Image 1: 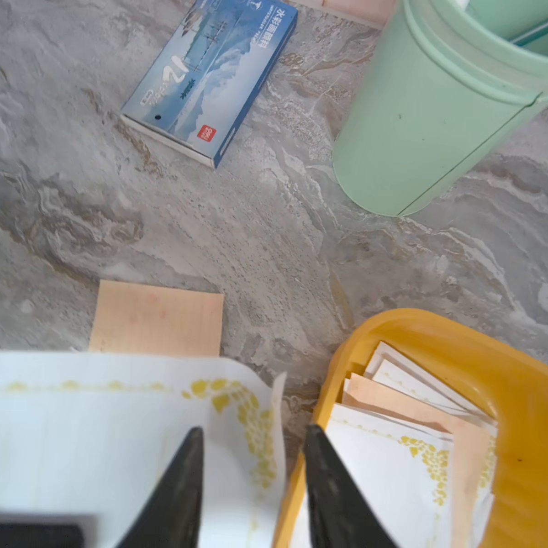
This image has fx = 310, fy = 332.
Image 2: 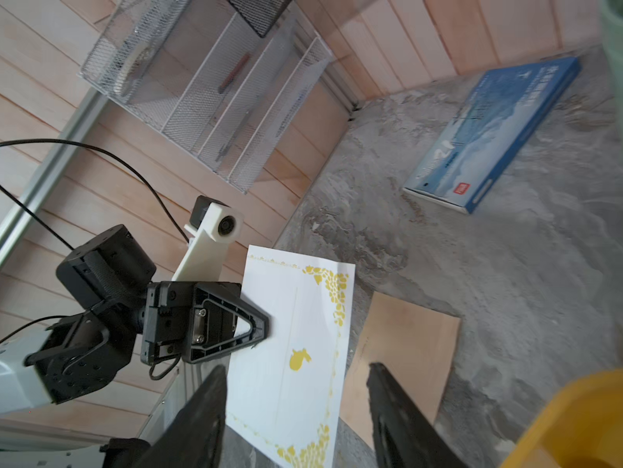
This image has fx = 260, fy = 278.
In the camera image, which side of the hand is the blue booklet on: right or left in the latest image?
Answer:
right
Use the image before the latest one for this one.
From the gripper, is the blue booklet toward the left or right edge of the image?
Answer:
left
